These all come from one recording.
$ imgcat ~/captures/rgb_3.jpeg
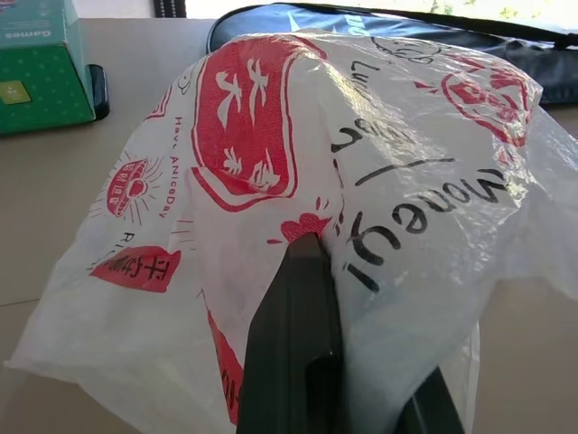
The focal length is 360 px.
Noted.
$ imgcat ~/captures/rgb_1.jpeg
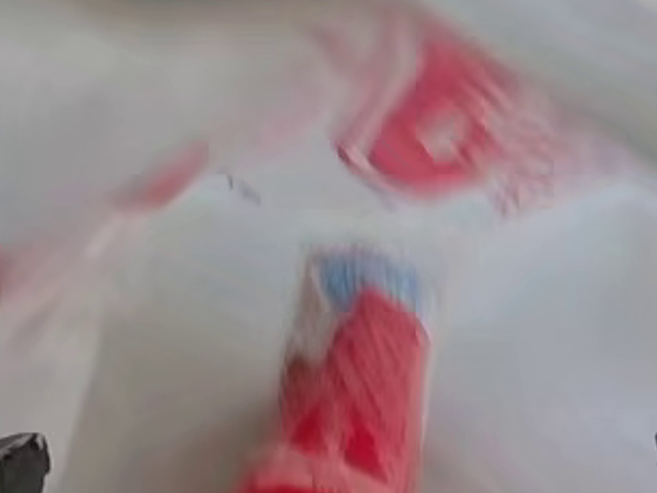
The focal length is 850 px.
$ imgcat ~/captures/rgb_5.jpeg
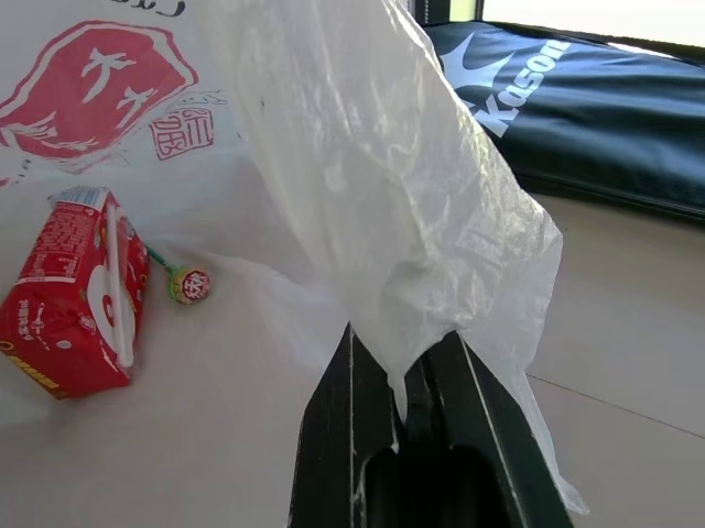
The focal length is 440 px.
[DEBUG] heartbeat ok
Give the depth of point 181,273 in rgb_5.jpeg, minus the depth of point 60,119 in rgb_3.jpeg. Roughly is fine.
-5 cm
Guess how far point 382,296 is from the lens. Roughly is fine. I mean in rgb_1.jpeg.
approx. 23 cm
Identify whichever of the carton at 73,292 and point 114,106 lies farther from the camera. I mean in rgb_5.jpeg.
point 114,106
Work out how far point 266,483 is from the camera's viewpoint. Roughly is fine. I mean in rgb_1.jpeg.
approx. 18 cm
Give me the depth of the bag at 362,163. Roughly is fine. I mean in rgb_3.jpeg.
approx. 8 cm
